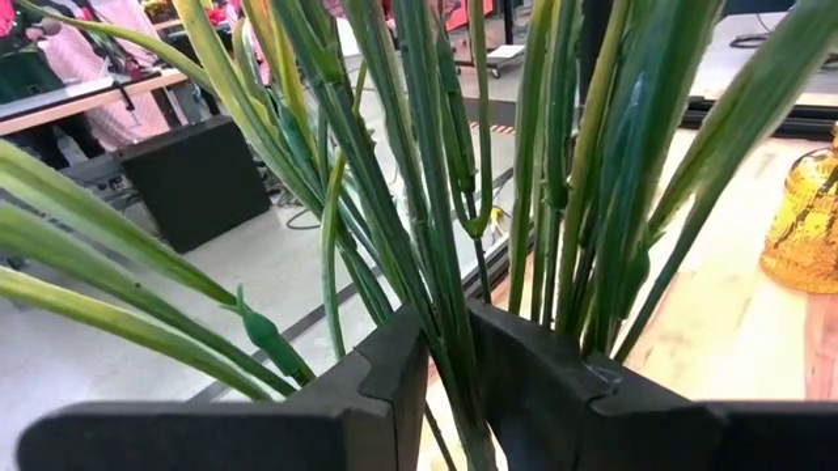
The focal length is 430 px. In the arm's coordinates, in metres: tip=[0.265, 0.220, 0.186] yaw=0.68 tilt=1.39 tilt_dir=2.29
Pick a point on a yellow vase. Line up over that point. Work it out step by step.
Yellow vase: pixel (799, 261)
Where the gripper would land: below the picture
Error right in the picture ≈ 0.266 m
Error up in the picture ≈ 0.197 m
Picture right, in the arm's axes = (cos(yaw), sin(yaw)) = (cos(0.68), sin(0.68)) = (0.778, 0.629)
Picture up, in the arm's axes = (-sin(yaw), cos(yaw)) = (-0.629, 0.778)
Move = error right * picture right + error up * picture up = 0.266 * (0.778, 0.629) + 0.197 * (-0.629, 0.778) = (0.083, 0.321) m
New position = tip + move = (0.265, 0.220) + (0.083, 0.321) = (0.348, 0.541) m
Length of the move = sqrt(0.083^2 + 0.321^2) = 0.332 m
Lined up before the move (within 0.02 m)? 0.332 >= 0.02, so no
